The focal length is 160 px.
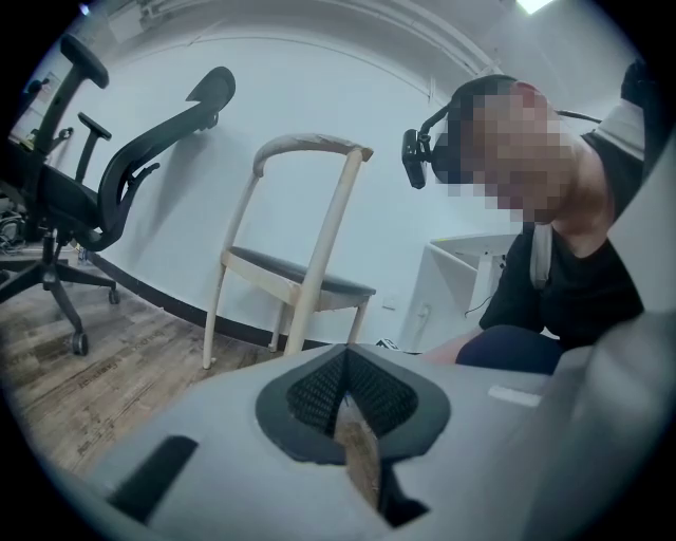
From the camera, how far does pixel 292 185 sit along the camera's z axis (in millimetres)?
684

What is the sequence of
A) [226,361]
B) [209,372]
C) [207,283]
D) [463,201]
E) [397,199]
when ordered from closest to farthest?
[209,372] < [226,361] < [207,283] < [397,199] < [463,201]

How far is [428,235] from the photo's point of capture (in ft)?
2.903

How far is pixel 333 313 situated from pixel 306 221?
0.453 m

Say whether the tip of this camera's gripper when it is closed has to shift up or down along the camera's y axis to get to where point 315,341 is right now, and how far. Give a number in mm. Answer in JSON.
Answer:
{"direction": "down", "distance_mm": 300}

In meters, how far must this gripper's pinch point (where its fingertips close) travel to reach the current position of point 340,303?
0.226

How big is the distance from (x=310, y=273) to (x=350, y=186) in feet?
0.533

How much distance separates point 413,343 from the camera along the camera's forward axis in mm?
888

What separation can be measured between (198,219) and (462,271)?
1595 mm

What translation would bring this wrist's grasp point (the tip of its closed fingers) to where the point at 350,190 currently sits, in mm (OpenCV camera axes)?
(6, -189, 149)

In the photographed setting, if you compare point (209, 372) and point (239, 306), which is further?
point (239, 306)

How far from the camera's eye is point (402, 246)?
2.758 feet

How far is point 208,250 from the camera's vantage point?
59.7cm

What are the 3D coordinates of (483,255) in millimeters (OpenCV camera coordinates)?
(670, -66, 612)

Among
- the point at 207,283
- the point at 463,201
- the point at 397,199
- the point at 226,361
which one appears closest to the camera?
the point at 226,361

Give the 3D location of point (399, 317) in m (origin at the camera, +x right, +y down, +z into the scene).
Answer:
(0.325, 0.275, 0.852)

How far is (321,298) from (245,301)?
559 mm

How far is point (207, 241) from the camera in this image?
59.4cm

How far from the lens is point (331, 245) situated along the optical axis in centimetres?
25.3

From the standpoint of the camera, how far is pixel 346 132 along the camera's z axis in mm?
740

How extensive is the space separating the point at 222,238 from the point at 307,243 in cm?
39.5

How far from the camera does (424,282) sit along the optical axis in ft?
2.911

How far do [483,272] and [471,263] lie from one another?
480 millimetres

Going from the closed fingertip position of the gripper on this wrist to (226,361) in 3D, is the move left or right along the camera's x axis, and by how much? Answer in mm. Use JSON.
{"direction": "left", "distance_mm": 432}

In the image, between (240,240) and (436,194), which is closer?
(240,240)

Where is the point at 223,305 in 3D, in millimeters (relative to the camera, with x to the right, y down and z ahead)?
(-540, 169, 620)

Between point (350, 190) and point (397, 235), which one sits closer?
point (350, 190)
